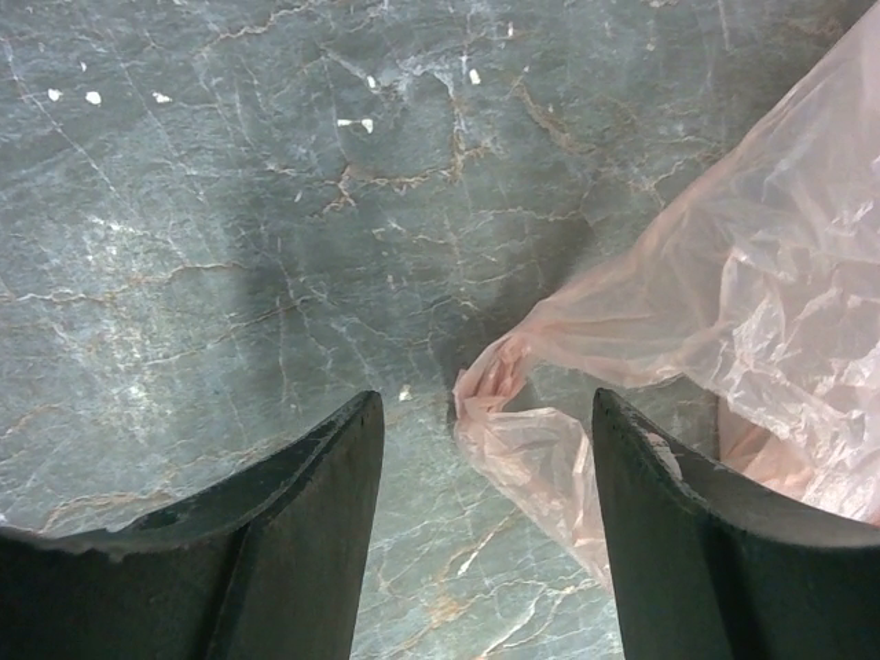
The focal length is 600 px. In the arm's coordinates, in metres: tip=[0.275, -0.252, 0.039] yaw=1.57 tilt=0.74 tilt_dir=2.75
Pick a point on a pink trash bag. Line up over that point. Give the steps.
Pink trash bag: at (838, 285)
Going straight down, the gripper lands at: (454, 376)
Gap right in the picture ~ 0.086 m
Gap up in the picture ~ 0.029 m
Picture right, in the arm's axes = (cos(yaw), sin(yaw)) = (cos(1.57), sin(1.57)) = (0.001, 1.000)
Picture up, in the arm's axes = (-sin(yaw), cos(yaw)) = (-1.000, 0.001)
Move = gap right * picture right + gap up * picture up = 0.086 * (0.001, 1.000) + 0.029 * (-1.000, 0.001) = (-0.029, 0.086) m
Target = tip + move = (0.275, -0.252) + (-0.029, 0.086) = (0.246, -0.166) m
Length of the move = sqrt((-0.029)**2 + 0.086**2) = 0.091 m
Already lined up (within 0.02 m)? 0.091 >= 0.02, so no
